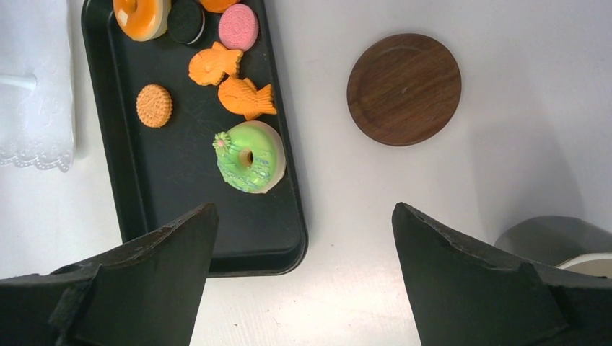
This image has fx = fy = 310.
Seen through the front of a slide of this image, which side holds the wooden coaster seen at column 404, row 88, right or left? Answer in JSON.
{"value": "right"}
Hit the wooden coaster seen at column 404, row 88 from its left side, as seen in the image: would it move toward the picture's middle? Answer in JSON.
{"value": "no"}
